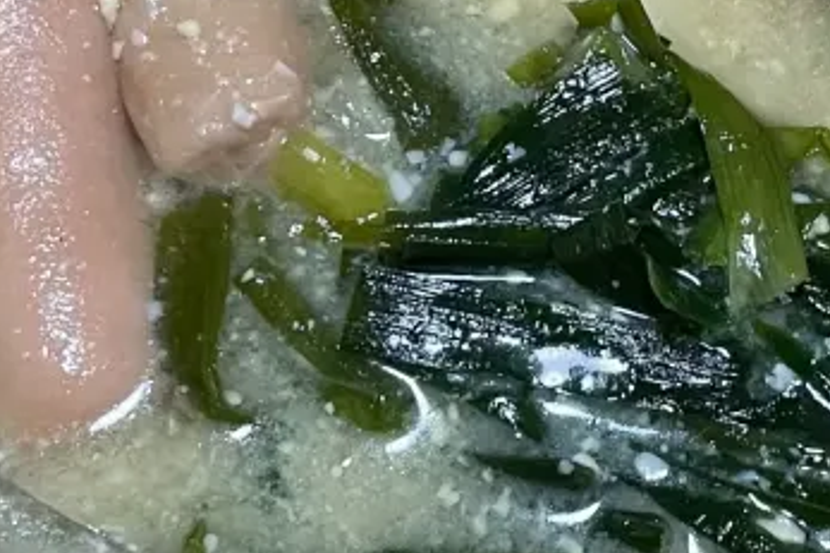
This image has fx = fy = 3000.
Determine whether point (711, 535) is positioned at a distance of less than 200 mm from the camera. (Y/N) N
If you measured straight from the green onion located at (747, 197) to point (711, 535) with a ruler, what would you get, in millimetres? 39
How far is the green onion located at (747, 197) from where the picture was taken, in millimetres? 349
